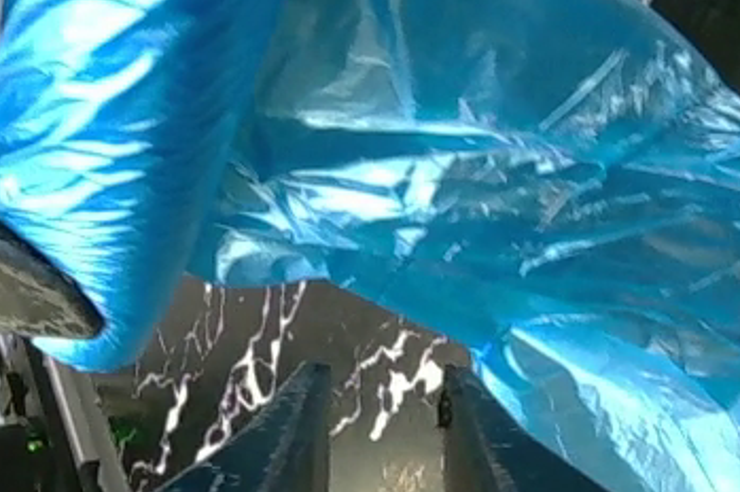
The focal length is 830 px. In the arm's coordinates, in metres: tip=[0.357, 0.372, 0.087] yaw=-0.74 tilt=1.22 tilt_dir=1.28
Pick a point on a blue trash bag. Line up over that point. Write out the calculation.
Blue trash bag: pixel (482, 143)
Going straight down, the gripper lands at: (630, 387)
Gap right in the picture ≈ 0.033 m (measured in the arm's xy plane; from this camera angle, the point appears left of the landing spot)
Gap up in the picture ≈ 0.036 m
Picture right, in the arm's axes = (cos(yaw), sin(yaw)) = (cos(-0.74), sin(-0.74)) = (0.738, -0.674)
Picture up, in the arm's axes = (-sin(yaw), cos(yaw)) = (0.674, 0.738)
Move = gap right × picture right + gap up × picture up = 0.033 × (0.738, -0.674) + 0.036 × (0.674, 0.738) = (0.049, 0.004) m
Target = tip + move = (0.357, 0.372) + (0.049, 0.004) = (0.406, 0.376) m
Distance to move = √(0.049² + 0.004²) = 0.049 m
Lined up to begin with (within 0.02 m)? 0.049 ≥ 0.02, so no
